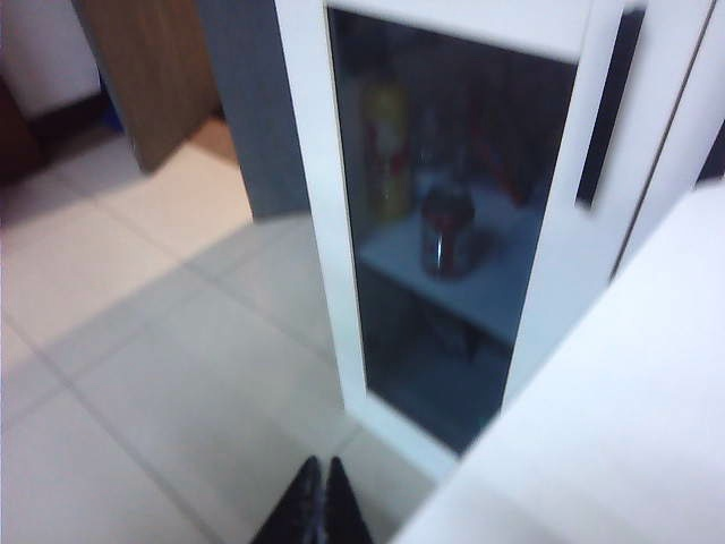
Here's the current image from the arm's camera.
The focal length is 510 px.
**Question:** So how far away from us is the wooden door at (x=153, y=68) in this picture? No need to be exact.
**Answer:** about 6 feet

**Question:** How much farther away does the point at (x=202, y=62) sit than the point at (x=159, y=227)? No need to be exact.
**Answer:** about 1 foot

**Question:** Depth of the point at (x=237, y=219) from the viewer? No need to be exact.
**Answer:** about 5 feet

